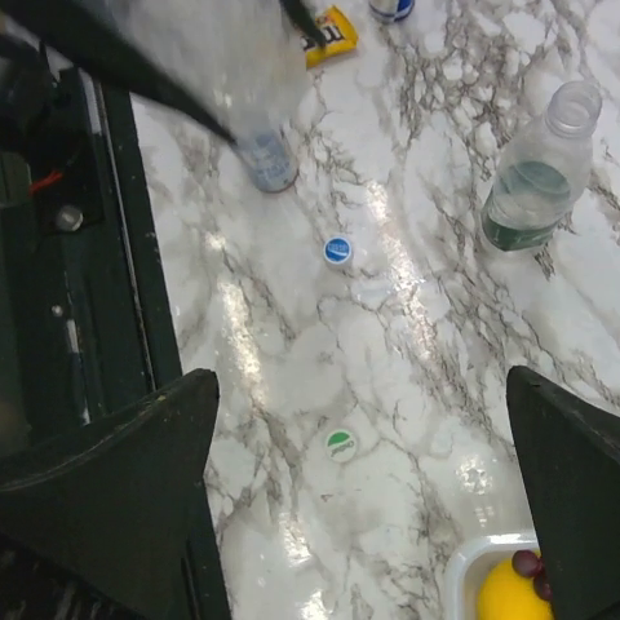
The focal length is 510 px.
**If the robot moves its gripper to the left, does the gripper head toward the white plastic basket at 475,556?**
Nope.

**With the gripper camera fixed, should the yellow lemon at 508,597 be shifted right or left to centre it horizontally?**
left

